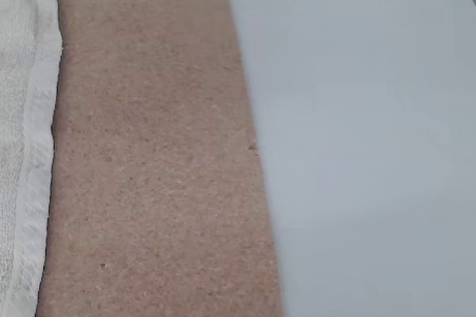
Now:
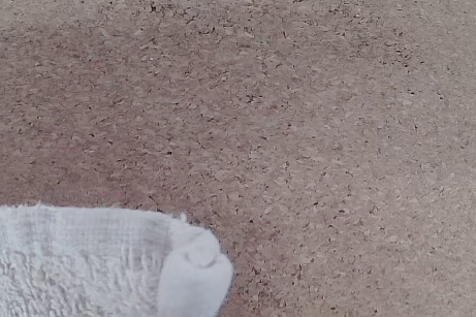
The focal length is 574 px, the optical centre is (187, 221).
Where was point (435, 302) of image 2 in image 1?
[165, 121]
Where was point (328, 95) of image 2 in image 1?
[102, 52]
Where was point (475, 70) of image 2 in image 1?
[184, 23]
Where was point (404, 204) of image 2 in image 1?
[141, 84]
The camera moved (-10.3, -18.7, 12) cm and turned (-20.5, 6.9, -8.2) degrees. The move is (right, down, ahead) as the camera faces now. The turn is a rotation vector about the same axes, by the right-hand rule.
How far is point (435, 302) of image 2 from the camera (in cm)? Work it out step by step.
Match in image 1: (165, 121)
Lens distortion: too large to triangulate
Depth ≈ 14.9 cm
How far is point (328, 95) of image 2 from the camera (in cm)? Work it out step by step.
Match in image 1: (102, 52)
Lens distortion: too large to triangulate
Depth ≈ 14.7 cm
